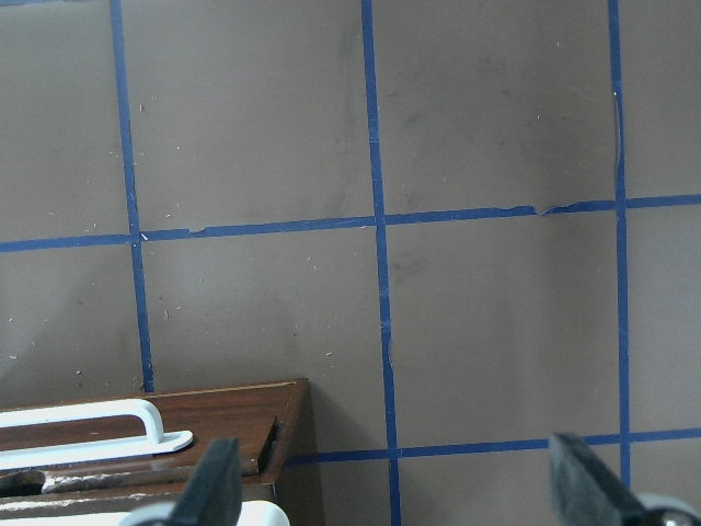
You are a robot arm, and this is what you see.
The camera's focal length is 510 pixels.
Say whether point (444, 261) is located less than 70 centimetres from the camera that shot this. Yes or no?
Yes.
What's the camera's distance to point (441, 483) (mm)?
Roughly 526 millimetres from the viewpoint.
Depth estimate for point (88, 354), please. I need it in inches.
The depth is 20.3 inches.
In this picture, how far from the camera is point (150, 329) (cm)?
It's about 51.3 centimetres away.
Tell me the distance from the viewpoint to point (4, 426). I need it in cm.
38.7 centimetres from the camera.
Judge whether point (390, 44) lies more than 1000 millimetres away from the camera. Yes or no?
No.
